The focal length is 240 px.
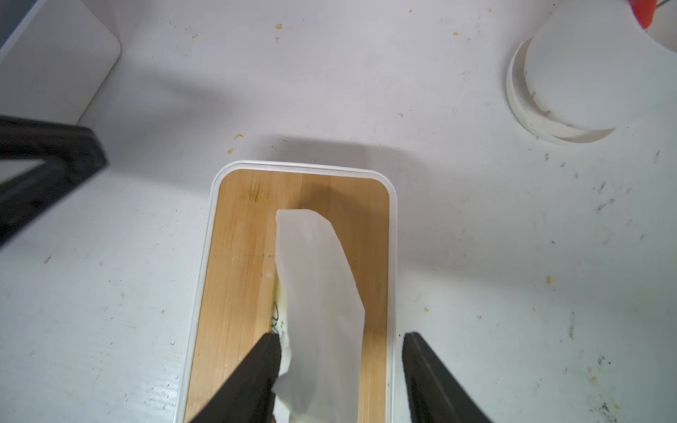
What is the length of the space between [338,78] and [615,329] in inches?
13.30

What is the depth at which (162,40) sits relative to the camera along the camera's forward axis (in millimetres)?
240

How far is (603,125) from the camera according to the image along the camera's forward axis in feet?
0.71

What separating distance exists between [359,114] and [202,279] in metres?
0.19

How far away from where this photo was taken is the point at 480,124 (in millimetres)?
244

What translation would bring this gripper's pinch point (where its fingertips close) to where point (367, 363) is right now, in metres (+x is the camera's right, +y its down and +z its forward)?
(0.017, 0.034, 0.045)

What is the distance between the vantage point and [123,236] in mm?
203

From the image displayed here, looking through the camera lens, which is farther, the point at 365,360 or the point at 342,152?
the point at 342,152

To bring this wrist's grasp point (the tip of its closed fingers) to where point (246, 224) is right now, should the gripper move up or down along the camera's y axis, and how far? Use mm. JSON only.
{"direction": "up", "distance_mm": 42}

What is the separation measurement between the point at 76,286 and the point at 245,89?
0.700 ft

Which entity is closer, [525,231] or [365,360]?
[365,360]

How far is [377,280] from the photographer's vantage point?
0.15m

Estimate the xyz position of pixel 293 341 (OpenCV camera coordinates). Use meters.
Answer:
(-0.017, 0.047, 0.091)

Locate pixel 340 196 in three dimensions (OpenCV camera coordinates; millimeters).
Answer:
(1, -8, 159)

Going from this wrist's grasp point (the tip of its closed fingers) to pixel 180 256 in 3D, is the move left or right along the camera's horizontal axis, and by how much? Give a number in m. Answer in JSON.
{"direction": "left", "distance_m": 0.136}

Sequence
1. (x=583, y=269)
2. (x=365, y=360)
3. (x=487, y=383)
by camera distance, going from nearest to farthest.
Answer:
1. (x=365, y=360)
2. (x=487, y=383)
3. (x=583, y=269)

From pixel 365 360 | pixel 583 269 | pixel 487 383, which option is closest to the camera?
pixel 365 360

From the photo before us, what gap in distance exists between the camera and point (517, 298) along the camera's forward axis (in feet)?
0.70

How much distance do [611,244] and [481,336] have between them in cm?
15.8

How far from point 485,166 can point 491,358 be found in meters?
0.16

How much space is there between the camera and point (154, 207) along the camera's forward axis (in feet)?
0.68

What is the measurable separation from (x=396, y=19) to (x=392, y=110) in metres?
0.10

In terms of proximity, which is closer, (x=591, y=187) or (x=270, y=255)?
(x=270, y=255)

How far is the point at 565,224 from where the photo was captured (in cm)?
22.9

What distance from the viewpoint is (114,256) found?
0.20 m

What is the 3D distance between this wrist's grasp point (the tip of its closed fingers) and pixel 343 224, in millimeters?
74

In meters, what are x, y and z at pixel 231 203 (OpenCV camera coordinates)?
(-0.069, -0.004, 0.153)
